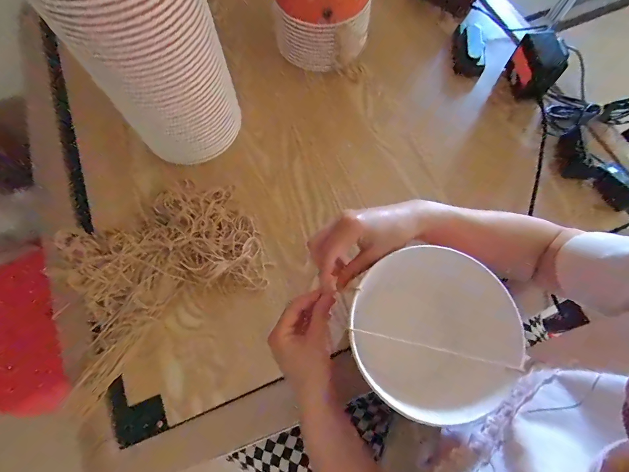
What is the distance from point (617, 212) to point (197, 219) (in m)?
0.626

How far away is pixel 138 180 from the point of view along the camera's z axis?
503 mm

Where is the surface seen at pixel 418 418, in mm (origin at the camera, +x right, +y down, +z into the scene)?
(90, 158, 277)

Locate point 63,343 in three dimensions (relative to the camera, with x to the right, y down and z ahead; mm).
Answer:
(-371, 158, 472)

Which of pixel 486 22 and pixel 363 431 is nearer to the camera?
pixel 363 431

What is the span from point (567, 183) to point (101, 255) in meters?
0.700

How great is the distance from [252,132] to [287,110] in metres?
0.076

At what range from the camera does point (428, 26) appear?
2.083ft

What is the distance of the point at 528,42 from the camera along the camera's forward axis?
51.3 centimetres

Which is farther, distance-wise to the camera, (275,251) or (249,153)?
(249,153)

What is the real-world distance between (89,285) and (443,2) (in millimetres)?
755

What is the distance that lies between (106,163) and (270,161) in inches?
10.50

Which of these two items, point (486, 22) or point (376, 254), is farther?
point (486, 22)

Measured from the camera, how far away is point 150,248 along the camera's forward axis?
42.9cm

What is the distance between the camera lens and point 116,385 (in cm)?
40.2

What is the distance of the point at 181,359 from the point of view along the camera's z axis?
418 mm

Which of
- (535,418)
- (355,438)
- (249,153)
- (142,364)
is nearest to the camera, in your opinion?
(535,418)

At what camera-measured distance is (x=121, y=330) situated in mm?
411

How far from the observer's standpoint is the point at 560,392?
27.3 centimetres

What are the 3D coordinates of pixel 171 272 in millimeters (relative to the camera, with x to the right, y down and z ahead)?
(-192, 49, 429)

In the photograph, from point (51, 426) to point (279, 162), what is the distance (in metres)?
0.458

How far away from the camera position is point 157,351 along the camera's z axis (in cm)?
41.5

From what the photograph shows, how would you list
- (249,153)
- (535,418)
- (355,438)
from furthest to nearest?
1. (249,153)
2. (355,438)
3. (535,418)
